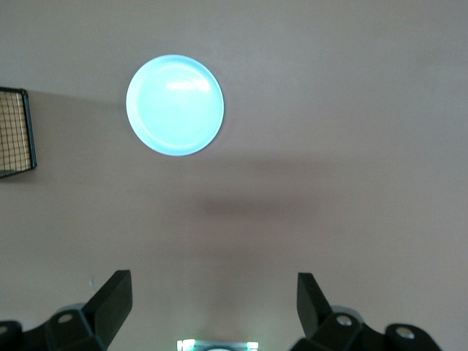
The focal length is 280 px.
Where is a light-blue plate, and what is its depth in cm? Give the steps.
Location: (174, 96)
Edge pixels: (175, 55), (175, 155)
Apparent size = 155 - 55 = 100 px
True size ≈ 18.8 cm
Depth = focal length · true size / apparent size = 280 · 18.8 / 100 = 52.6 cm
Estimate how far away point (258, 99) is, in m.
0.55
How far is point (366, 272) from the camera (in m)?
0.63
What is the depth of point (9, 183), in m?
0.60
